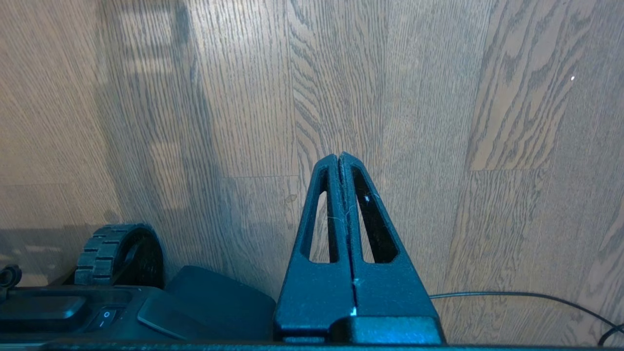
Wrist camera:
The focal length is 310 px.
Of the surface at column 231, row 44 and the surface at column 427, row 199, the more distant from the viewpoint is the surface at column 427, row 199.
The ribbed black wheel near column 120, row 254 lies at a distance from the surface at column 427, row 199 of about 46 cm.
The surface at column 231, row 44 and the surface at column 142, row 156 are 23 cm apart.
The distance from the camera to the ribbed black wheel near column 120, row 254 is 45 cm.
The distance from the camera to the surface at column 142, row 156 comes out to 49 cm.
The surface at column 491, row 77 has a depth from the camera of 41 cm.
